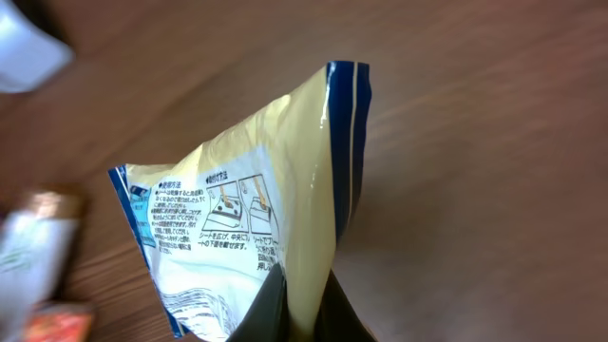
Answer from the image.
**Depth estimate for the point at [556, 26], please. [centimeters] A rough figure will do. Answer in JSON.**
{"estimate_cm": 26}

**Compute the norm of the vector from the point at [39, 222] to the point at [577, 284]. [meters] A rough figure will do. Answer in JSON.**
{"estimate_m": 0.49}

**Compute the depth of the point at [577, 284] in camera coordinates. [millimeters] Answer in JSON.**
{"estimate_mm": 252}

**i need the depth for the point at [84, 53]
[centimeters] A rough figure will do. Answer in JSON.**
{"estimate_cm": 35}

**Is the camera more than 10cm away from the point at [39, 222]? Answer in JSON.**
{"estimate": true}

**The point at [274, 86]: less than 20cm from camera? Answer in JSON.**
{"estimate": false}

